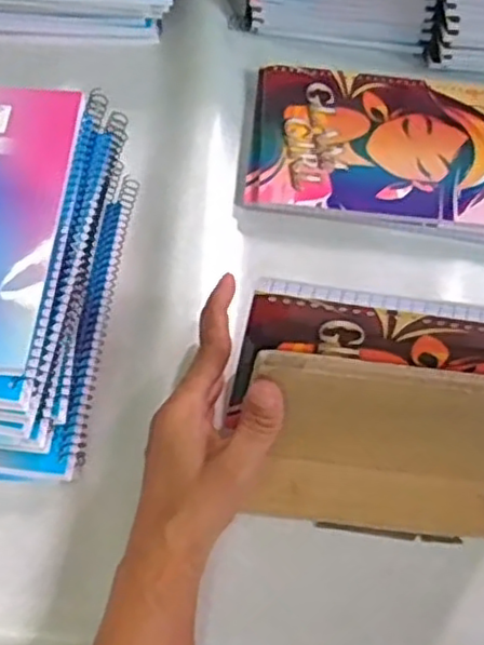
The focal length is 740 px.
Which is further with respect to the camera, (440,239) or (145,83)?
(145,83)

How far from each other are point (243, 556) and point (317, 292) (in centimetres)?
17.4

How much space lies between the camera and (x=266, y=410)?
0.364 meters

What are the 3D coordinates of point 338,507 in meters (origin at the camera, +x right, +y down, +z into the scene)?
(0.057, 0.110, 0.434)

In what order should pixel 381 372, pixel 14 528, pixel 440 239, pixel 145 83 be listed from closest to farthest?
pixel 381 372
pixel 14 528
pixel 440 239
pixel 145 83

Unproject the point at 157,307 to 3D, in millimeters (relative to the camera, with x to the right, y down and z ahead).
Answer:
(-58, -9, 495)

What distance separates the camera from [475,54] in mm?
639

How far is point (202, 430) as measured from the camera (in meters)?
0.376

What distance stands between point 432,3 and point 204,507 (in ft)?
1.552

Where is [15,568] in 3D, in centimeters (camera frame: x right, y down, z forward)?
(-12.5, 13.6, 39.6)

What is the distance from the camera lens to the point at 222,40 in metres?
0.649

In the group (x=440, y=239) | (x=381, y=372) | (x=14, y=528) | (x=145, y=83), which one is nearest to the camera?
(x=381, y=372)

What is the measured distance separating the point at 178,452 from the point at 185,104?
13.17 inches

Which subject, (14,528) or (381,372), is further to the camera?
(14,528)

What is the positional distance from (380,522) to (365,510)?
0.037 ft

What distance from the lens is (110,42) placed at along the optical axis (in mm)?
635

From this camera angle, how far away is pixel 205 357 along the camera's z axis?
39.2 cm

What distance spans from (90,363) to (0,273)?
0.088 meters

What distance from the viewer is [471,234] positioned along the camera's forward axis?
553 mm

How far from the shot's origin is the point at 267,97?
60.3 centimetres

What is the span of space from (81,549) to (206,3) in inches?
19.14

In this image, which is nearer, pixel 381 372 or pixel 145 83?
pixel 381 372

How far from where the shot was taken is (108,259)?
48.7cm
